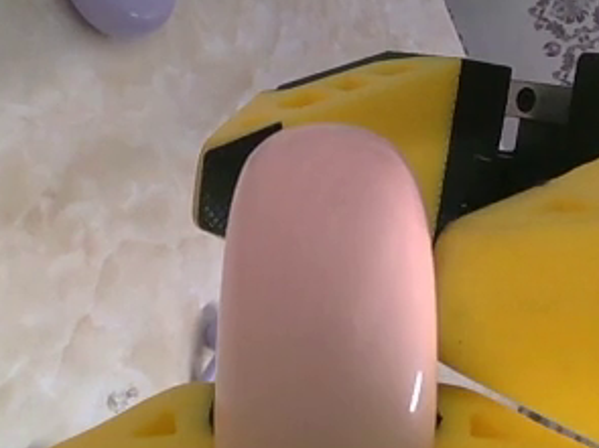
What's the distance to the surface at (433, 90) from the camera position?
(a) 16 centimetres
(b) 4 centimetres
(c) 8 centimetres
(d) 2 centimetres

(a) 16 centimetres

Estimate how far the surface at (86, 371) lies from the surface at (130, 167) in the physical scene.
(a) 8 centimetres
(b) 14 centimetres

(a) 8 centimetres

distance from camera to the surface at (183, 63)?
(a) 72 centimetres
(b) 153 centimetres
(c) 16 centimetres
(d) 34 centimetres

(d) 34 centimetres

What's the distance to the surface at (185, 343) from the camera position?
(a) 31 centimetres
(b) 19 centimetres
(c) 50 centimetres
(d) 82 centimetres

(a) 31 centimetres

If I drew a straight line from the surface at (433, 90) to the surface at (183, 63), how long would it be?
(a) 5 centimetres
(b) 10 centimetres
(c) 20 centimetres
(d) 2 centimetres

(c) 20 centimetres

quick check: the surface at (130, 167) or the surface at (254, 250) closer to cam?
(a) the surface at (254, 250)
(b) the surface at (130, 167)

(a) the surface at (254, 250)

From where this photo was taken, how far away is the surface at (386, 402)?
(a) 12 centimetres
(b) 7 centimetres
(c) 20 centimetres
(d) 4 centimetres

(b) 7 centimetres

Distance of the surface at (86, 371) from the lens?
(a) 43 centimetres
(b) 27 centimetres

(b) 27 centimetres

